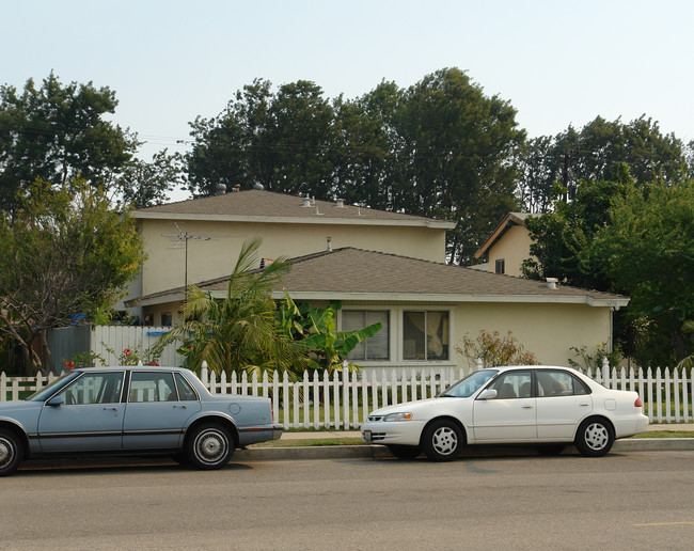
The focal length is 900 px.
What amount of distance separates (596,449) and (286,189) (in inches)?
1930

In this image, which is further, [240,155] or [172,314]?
[240,155]

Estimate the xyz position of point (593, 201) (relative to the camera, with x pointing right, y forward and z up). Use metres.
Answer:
(9.12, 33.44, 2.75)

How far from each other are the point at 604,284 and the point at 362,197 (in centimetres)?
3538

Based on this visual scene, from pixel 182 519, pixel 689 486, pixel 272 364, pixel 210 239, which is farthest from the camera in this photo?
pixel 210 239

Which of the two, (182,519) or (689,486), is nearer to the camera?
(182,519)

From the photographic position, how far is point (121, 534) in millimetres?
8320

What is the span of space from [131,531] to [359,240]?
81.3 feet

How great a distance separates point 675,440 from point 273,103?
51488 mm

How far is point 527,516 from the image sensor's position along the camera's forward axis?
9.24 metres

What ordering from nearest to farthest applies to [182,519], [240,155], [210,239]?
[182,519] < [210,239] < [240,155]

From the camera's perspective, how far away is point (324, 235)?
106 feet

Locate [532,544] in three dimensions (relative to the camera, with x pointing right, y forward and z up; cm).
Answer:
(162, 789, -235)

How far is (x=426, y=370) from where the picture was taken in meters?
23.2

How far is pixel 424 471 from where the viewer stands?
12.9 metres

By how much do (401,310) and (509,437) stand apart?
9.44 meters

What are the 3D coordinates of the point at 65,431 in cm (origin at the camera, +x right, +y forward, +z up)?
(-383, 1228, -213)

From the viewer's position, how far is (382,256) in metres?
26.4

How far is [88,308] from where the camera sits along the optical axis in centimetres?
2448

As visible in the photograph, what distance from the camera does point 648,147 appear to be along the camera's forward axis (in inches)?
2982

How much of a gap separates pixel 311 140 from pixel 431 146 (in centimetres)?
891

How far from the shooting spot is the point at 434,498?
10.4 meters
